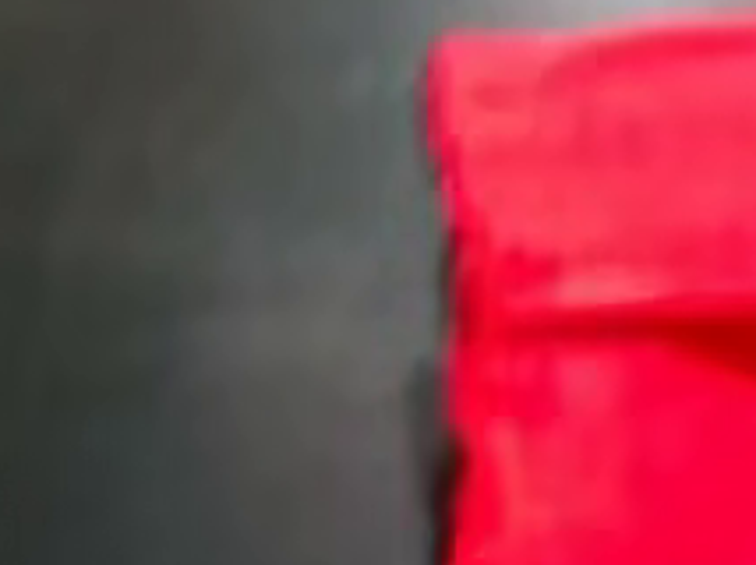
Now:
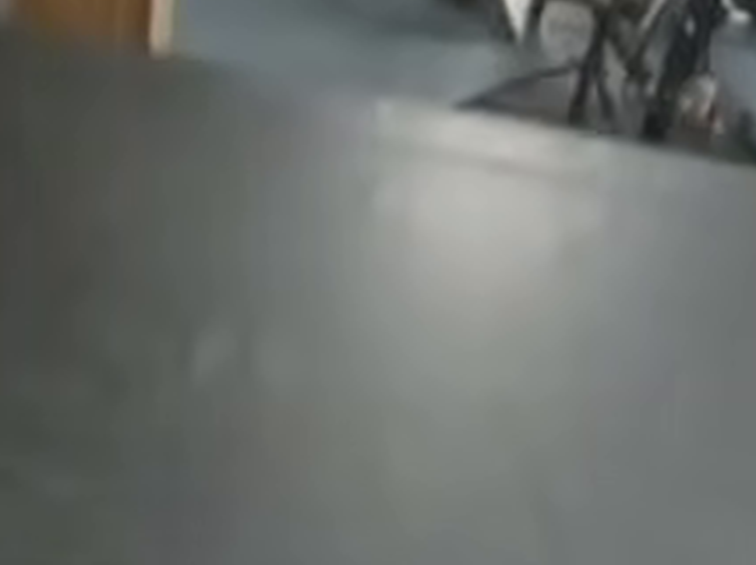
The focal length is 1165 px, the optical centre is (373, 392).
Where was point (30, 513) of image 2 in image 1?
[251, 180]
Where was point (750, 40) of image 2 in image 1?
out of view
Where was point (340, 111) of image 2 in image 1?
out of view
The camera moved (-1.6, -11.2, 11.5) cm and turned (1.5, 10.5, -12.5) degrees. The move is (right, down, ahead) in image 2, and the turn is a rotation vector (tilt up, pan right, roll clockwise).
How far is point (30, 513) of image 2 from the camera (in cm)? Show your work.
Match in image 1: (251, 180)
Lens distortion: small
Without the rotation = (251, 180) rotated by (-1.5, -10.5, 12.5) degrees = (79, 159)
Shift in y = 159 - 513 = -354 px
Pixels from centre = 159 - 392 = -233 px
Depth = (focal length × move down - pixels from centre × move ahead) / shift = (1165 × (-11.2) - (-233) × 11.5) / (-354) = (-13048 - (-2679.5)) / (-354) = -10368.5 / (-354) = 29.3 cm
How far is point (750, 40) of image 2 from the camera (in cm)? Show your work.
Match in image 1: out of view, so can't triangulate
Estimated depth ≈ 347.3 cm
